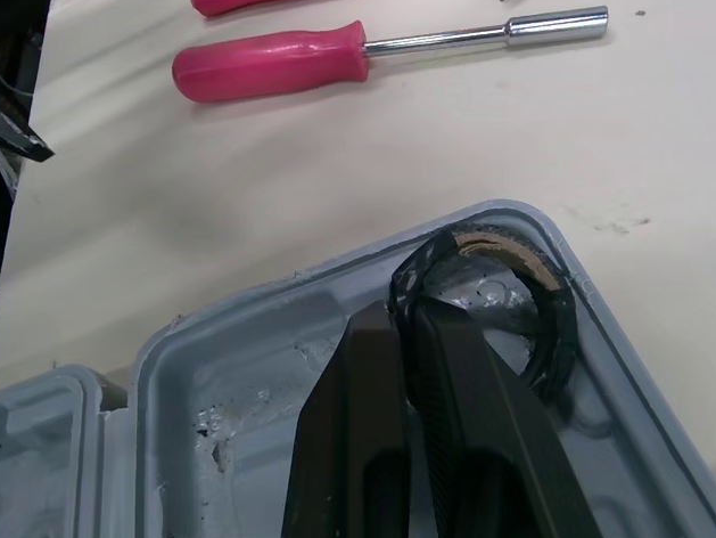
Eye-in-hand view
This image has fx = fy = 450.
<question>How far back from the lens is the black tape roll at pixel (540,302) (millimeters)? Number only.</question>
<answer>98</answer>
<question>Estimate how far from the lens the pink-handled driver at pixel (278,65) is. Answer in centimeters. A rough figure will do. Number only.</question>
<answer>18</answer>
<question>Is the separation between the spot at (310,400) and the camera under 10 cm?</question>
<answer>yes</answer>
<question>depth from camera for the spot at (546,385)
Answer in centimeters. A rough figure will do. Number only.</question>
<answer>9</answer>
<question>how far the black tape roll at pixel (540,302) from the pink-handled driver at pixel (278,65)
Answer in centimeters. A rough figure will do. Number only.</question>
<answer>14</answer>
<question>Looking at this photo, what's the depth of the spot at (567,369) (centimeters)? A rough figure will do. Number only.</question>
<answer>9</answer>
